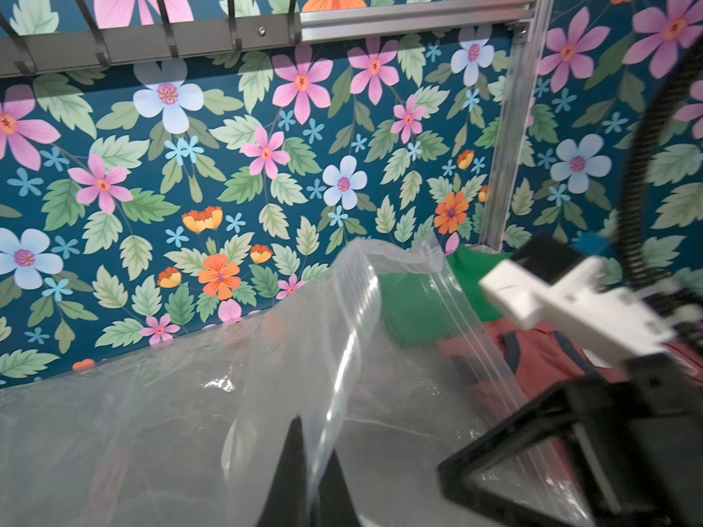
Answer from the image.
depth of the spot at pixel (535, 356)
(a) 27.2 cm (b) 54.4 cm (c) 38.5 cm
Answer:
c
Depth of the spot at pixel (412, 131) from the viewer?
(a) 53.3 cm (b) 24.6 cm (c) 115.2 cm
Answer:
a
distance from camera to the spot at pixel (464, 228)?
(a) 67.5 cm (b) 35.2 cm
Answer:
a
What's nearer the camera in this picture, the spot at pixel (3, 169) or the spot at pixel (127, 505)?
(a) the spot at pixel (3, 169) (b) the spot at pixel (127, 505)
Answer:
b
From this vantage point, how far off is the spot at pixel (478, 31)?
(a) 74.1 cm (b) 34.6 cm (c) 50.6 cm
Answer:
c
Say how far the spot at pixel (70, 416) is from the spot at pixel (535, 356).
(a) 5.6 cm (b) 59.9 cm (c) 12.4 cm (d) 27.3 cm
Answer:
b
